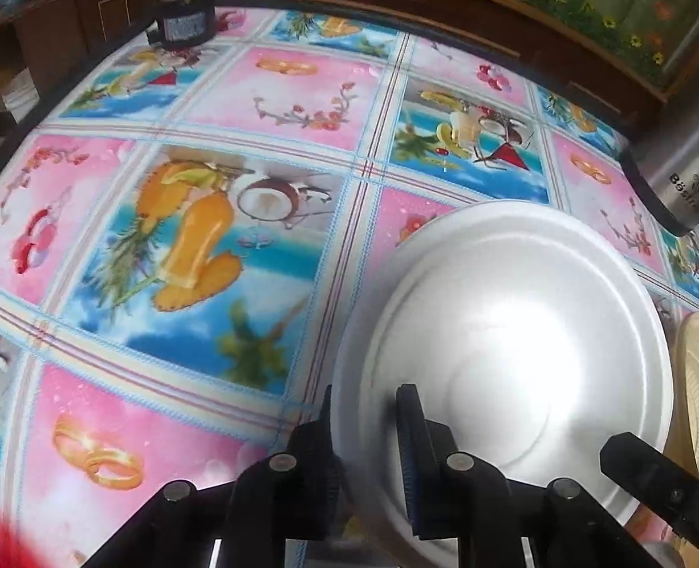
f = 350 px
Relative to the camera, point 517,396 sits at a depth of 130 mm.
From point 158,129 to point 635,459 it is 312 mm.
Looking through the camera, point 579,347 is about 126 mm away.
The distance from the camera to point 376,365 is 101 mm.
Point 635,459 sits 80 mm from the camera.
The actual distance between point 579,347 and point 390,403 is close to 89 mm.
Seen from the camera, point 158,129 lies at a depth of 202 mm.
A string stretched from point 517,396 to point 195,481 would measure 139 mm.
